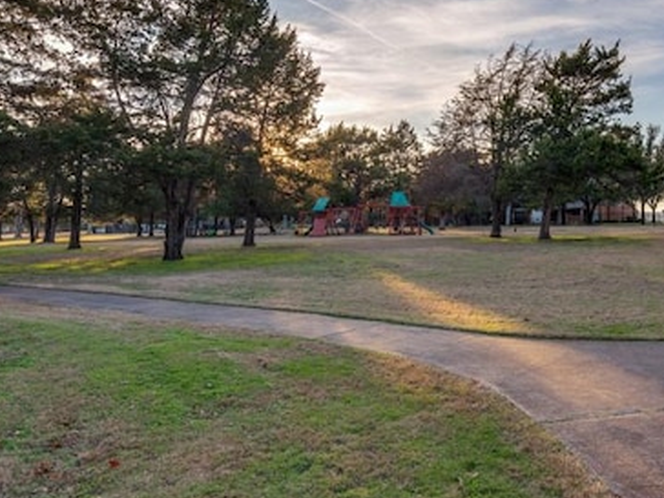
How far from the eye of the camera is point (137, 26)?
938 inches

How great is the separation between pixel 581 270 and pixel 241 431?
40.4 feet

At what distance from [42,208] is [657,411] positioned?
193 feet

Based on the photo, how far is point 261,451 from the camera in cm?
421

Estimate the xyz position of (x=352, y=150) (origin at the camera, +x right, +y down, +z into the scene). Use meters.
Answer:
(2.48, -10.75, 62.04)

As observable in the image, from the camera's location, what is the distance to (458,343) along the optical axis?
24.3 ft

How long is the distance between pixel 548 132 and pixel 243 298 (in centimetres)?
2157

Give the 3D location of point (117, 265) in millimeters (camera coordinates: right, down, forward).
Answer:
(-7866, 527, 23464)

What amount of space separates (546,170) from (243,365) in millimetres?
23053

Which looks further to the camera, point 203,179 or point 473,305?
point 203,179

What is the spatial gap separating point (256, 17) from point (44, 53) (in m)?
8.51

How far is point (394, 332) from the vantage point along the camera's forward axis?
828cm

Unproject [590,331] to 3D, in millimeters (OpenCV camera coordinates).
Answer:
(3562, 1140, 7540)

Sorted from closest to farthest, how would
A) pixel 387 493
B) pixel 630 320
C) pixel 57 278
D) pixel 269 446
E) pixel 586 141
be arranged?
pixel 387 493 → pixel 269 446 → pixel 630 320 → pixel 57 278 → pixel 586 141

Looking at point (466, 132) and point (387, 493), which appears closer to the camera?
point (387, 493)

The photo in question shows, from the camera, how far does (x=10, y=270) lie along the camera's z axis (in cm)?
2201

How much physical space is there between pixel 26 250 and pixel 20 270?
16.4m

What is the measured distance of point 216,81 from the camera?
992 inches

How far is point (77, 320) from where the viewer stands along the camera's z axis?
10.2 metres

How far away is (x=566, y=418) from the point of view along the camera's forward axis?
441 cm

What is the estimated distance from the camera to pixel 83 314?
10.9 m

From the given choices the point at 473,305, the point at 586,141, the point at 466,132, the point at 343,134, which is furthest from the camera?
the point at 343,134

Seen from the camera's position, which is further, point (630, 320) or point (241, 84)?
point (241, 84)
